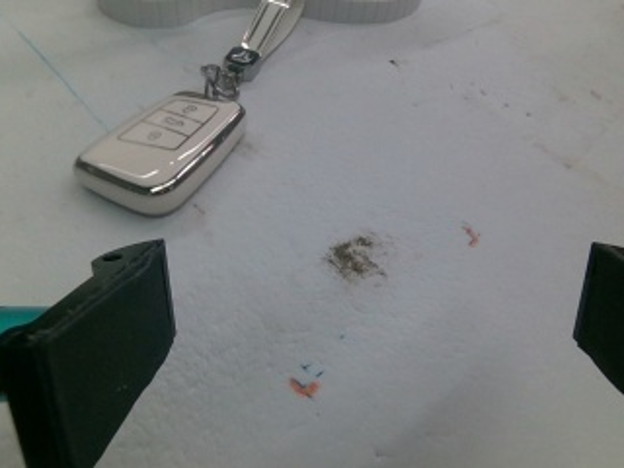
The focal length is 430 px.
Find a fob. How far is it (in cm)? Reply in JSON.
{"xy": [147, 166], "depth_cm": 15.5}
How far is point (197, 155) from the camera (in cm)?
16.4
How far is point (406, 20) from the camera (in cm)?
31.2
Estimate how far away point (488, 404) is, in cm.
14.0
